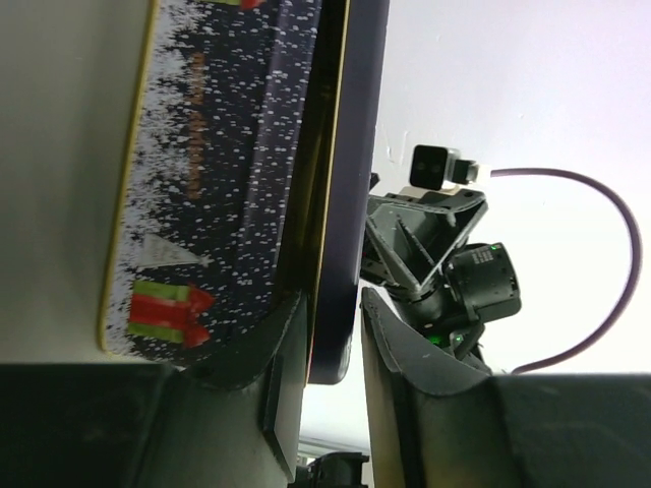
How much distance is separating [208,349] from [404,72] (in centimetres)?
62.1

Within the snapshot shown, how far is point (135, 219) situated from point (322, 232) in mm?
62

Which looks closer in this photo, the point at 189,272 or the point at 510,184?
the point at 189,272

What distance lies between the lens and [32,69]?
3.45 inches

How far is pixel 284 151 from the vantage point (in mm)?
132

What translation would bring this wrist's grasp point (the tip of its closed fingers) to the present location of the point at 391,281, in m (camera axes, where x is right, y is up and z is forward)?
(0.046, -0.009, 0.159)

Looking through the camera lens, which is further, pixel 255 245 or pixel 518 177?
pixel 518 177

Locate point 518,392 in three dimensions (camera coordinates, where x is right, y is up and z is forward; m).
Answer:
(0.015, -0.012, 0.032)

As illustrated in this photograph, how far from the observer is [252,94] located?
0.13m

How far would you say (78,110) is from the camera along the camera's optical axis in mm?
104

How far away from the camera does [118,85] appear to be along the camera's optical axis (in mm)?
118

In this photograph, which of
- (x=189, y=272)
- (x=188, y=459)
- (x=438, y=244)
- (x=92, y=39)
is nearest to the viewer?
(x=188, y=459)

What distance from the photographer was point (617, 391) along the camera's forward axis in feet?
0.11

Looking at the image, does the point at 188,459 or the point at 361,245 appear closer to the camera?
the point at 188,459

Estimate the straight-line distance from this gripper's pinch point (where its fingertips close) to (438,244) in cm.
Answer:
17.7

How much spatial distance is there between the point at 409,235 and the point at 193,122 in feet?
0.61

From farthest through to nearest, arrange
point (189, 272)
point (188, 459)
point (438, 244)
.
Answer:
point (438, 244)
point (189, 272)
point (188, 459)

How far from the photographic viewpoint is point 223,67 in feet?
0.43

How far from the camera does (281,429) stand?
0.08 m

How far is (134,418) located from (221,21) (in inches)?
5.29

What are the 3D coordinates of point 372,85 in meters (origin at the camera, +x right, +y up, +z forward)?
(0.014, 0.054, 0.135)

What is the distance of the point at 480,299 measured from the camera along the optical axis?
0.38 m

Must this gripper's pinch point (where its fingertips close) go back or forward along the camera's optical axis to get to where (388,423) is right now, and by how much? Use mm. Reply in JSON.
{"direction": "back", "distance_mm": 76}

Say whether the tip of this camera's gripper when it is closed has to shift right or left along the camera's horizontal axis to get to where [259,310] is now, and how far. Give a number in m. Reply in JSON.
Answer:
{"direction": "left", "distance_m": 0.025}

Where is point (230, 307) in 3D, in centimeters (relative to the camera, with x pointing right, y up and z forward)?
(-3.3, -2.1, 13.1)

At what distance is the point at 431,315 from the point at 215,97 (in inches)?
12.65

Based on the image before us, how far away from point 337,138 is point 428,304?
28.7 centimetres
